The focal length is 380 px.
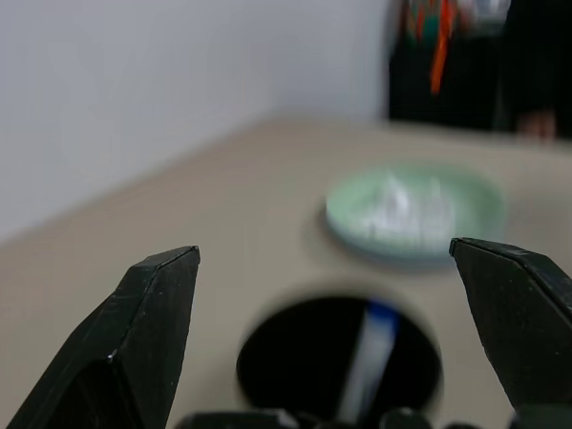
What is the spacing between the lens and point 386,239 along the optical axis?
14.68 inches

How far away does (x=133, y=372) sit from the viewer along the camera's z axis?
0.204ft

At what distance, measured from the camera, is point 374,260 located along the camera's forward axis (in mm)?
374

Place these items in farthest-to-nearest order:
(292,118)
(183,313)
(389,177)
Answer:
(292,118), (389,177), (183,313)

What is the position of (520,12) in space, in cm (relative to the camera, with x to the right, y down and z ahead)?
(52.8, -45.4, 82.9)

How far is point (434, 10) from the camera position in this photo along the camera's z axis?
1036 millimetres

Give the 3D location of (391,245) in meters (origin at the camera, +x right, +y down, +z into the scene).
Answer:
(0.103, 0.030, 0.366)

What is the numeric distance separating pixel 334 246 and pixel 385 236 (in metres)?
0.055

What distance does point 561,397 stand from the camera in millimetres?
64

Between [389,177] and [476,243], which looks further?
[389,177]

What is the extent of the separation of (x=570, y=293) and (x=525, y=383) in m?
0.020

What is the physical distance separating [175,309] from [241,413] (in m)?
0.038

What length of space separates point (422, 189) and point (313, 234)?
14.5 centimetres

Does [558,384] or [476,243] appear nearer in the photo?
[558,384]

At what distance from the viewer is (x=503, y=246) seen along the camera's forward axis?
0.086m

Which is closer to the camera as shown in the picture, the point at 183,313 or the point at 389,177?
the point at 183,313

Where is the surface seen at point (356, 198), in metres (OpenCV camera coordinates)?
(0.085, -0.019, 0.452)

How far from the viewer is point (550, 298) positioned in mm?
67

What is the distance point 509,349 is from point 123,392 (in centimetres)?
7.5

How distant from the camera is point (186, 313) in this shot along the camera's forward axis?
0.091 metres

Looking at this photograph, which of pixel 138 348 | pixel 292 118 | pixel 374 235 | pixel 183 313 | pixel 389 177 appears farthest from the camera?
pixel 292 118

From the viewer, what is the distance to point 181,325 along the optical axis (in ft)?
0.284

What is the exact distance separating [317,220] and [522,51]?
2.397ft
